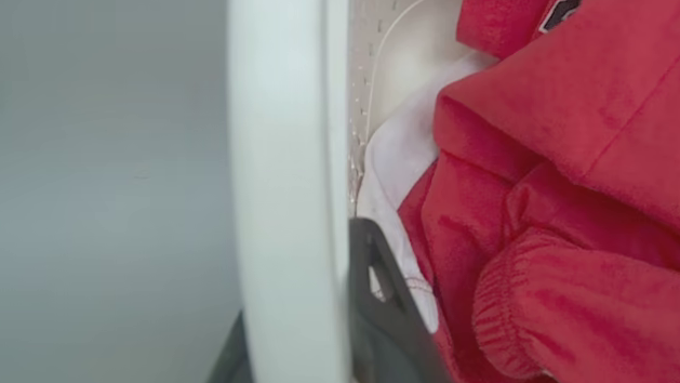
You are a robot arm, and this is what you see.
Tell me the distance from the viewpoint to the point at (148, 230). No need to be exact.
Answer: 0.25 meters or so.
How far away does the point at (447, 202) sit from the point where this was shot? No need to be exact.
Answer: About 0.19 meters from the camera.
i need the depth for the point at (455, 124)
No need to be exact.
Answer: About 0.20 meters from the camera.
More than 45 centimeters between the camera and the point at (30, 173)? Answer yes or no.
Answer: no
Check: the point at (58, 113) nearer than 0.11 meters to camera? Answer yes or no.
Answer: no
